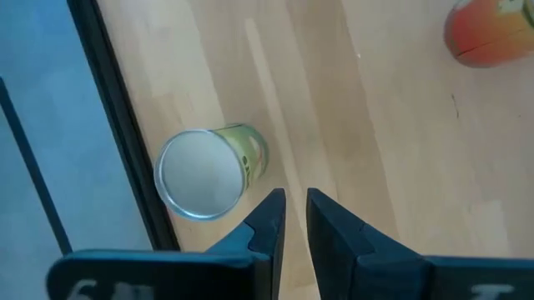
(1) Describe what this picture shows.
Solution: A dark two-fingered gripper is above a light wooden surface with a can on it, a reddish-orange object at the upper right, and a black-edged bluish area on the left.
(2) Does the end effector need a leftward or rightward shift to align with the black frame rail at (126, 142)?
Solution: left
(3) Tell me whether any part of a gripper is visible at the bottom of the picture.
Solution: Yes, two dark fingers are visible.
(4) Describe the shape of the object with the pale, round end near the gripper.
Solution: It is a cylinder with a flat, circular end.
